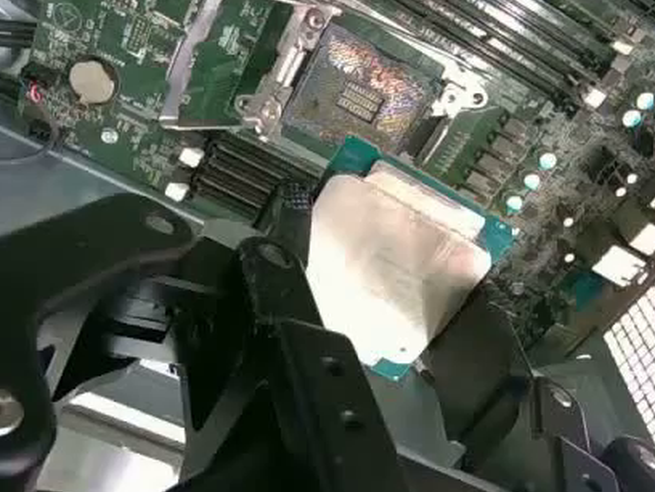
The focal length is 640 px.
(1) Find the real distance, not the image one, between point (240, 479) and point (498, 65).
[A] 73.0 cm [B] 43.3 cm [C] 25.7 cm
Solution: C
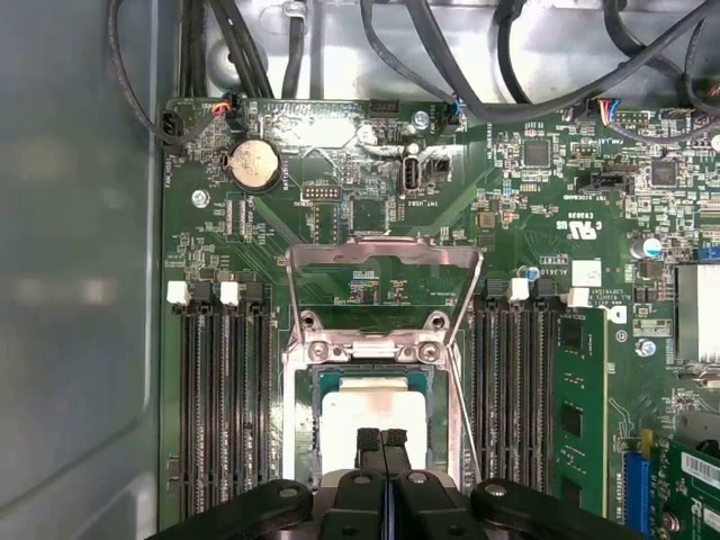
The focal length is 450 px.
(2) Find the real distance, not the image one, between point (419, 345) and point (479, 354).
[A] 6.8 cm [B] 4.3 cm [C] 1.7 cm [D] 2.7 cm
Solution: D
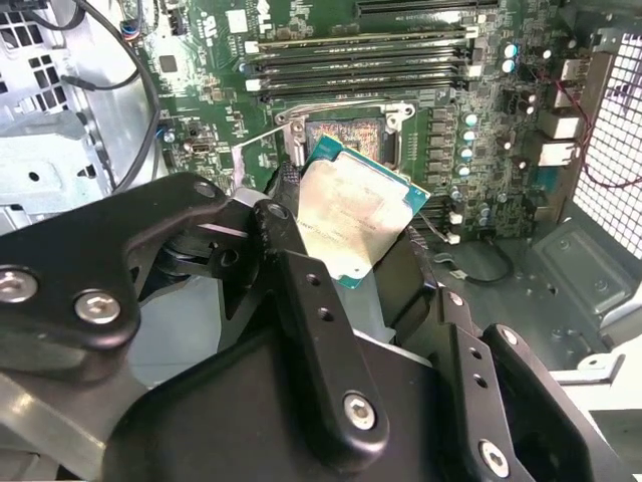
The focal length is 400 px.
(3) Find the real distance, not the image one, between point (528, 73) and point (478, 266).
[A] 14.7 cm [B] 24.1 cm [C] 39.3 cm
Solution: A
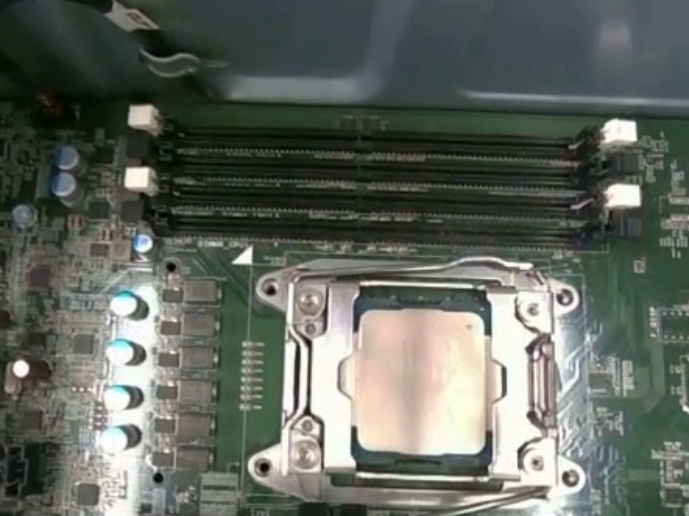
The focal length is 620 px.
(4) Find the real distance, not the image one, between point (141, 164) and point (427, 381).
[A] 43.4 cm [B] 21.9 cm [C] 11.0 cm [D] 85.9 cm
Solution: C
